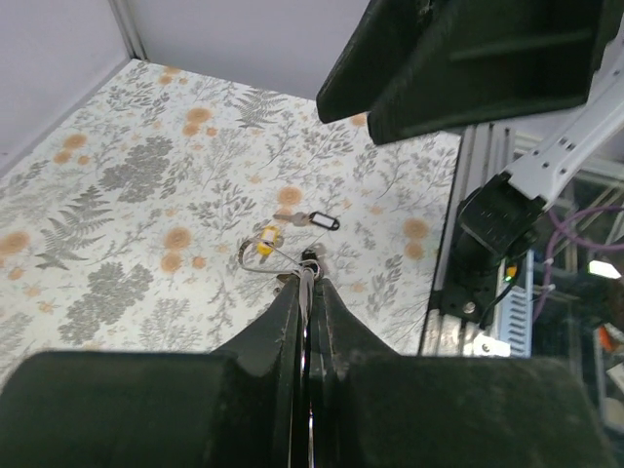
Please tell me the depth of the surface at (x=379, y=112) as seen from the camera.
12.8 centimeters from the camera.
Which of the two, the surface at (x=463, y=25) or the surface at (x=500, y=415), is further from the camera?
The surface at (x=463, y=25) is more distant.
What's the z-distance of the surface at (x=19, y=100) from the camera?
It's roughly 64.4 centimeters from the lens.
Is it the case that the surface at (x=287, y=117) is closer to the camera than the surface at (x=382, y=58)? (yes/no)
no
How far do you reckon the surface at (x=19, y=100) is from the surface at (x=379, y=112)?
Roughly 76.3 centimeters in a straight line.
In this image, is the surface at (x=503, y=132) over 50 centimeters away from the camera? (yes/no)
yes
